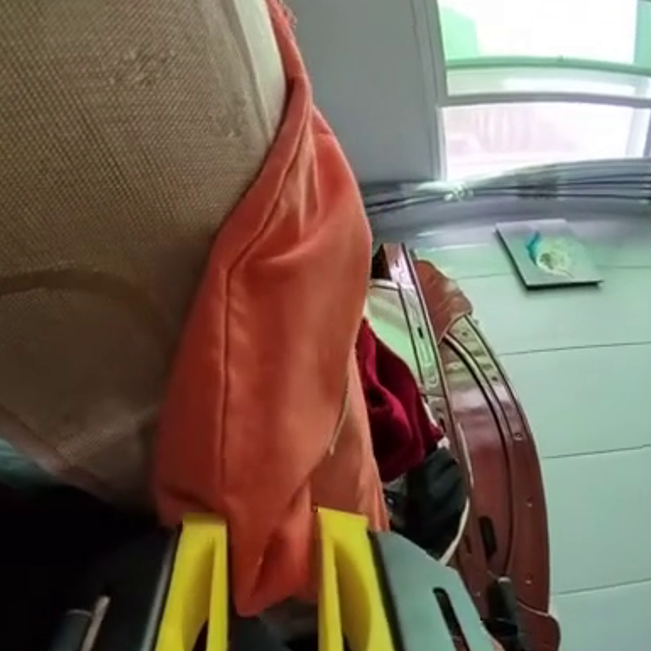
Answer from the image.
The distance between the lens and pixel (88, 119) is 165 mm.
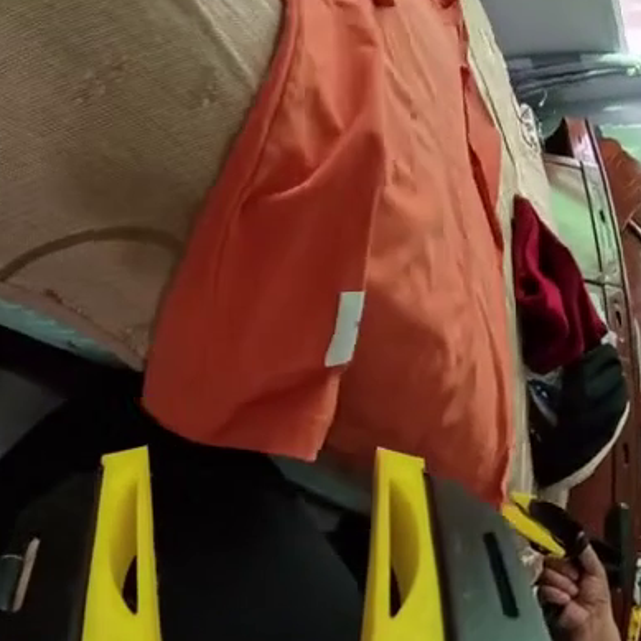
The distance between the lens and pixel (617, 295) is 1773 mm.
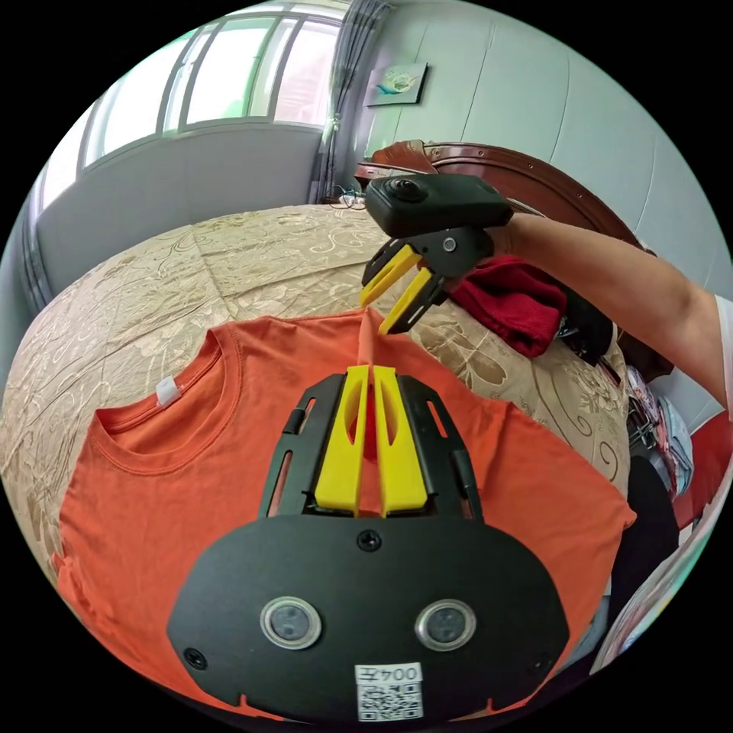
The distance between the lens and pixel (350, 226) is 757 mm.
